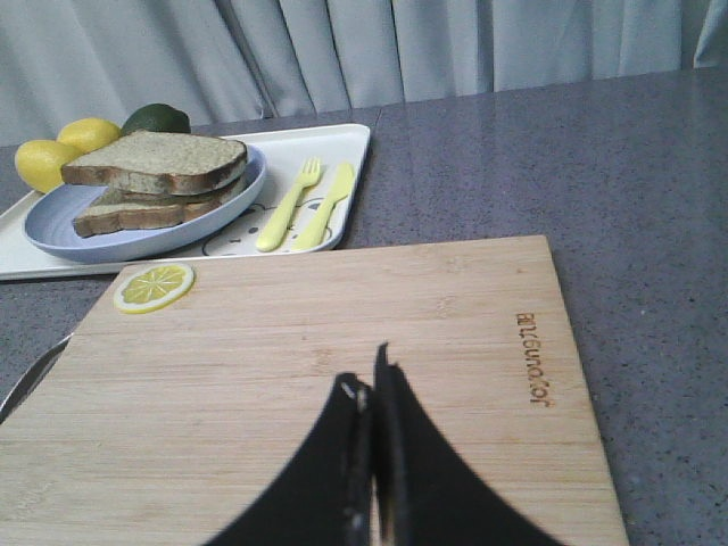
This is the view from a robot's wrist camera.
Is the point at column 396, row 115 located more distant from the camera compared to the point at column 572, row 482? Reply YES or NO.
YES

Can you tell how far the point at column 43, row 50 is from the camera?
approximately 75.0 centimeters

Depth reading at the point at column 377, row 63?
approximately 69.3 centimeters

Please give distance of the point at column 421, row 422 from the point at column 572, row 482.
approximately 18.8 centimeters

